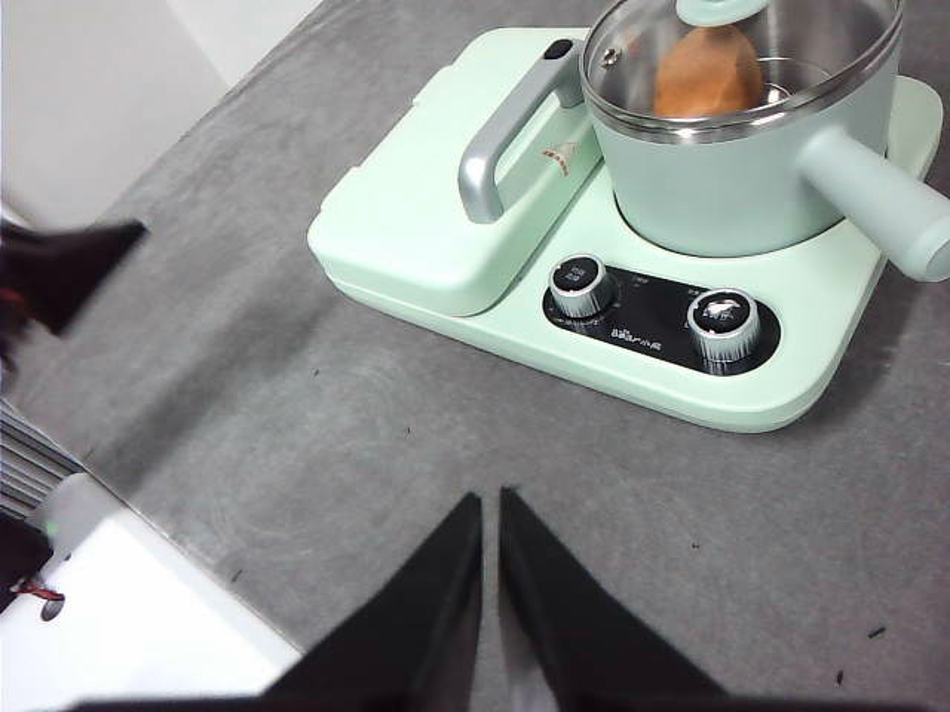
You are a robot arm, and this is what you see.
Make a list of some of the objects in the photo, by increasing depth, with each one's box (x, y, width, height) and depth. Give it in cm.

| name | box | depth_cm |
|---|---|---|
| mint green pot | [580, 0, 370, 282] | 32.2 |
| brown egg | [653, 25, 111, 94] | 33.9 |
| mint green electric cooker | [309, 0, 641, 432] | 41.4 |

